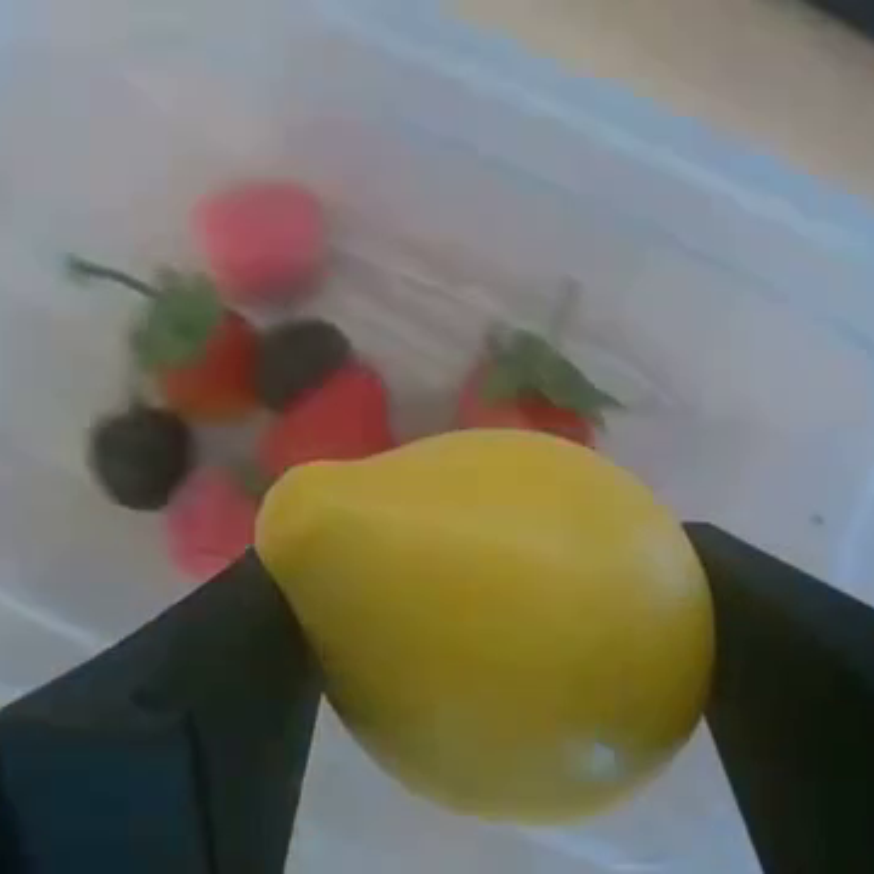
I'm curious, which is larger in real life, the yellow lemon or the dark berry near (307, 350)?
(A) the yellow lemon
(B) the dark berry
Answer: A
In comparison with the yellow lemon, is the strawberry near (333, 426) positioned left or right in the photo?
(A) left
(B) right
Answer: A
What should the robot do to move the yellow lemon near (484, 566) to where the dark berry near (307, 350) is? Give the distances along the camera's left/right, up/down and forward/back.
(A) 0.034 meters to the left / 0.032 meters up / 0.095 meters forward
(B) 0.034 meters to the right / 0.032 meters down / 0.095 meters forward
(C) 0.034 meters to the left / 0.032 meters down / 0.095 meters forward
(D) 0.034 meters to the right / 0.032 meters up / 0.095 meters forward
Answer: A
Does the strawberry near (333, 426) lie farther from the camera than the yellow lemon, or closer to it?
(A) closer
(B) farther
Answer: B
